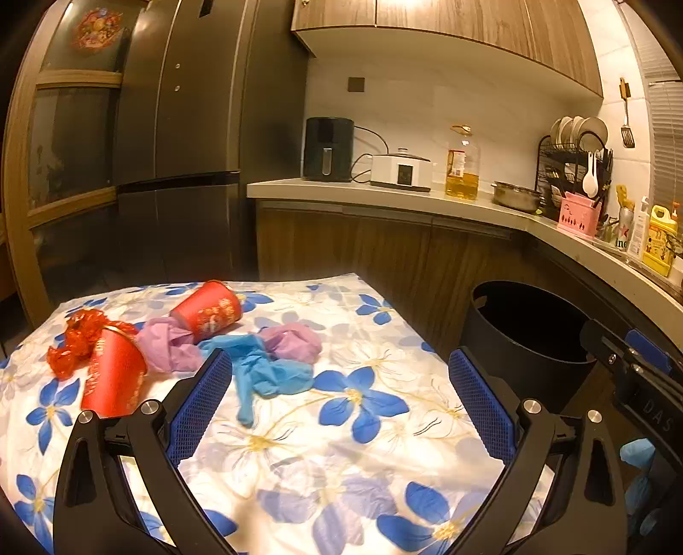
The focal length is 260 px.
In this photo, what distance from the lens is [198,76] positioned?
0.594 meters

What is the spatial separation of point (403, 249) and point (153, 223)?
96.3 cm

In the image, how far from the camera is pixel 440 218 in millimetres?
793

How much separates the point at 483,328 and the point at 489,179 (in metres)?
1.242

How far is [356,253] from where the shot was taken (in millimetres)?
891

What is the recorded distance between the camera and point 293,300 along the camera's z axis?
459 mm

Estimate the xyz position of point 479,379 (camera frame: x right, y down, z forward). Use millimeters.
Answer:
(51, 36, 81)

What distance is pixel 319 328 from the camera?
37.4cm

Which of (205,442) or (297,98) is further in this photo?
(297,98)

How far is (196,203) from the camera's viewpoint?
781mm

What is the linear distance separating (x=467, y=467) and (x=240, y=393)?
0.217 meters

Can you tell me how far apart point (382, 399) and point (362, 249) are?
670 mm

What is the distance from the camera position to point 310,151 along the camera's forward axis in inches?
41.48

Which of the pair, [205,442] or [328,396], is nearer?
[205,442]

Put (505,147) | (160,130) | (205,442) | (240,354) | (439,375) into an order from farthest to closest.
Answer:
(505,147)
(160,130)
(439,375)
(240,354)
(205,442)

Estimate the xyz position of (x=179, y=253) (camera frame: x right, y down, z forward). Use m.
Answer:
(-0.613, -0.100, 0.874)

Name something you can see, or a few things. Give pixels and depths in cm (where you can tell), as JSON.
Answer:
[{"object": "blue glove", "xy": [265, 376], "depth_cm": 23.8}, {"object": "dark fridge", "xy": [179, 150], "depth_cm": 71.2}, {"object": "red wrapper", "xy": [75, 342]}, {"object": "floral cloth", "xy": [342, 427], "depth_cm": 21.5}]

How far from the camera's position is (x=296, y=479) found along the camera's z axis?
0.163 m
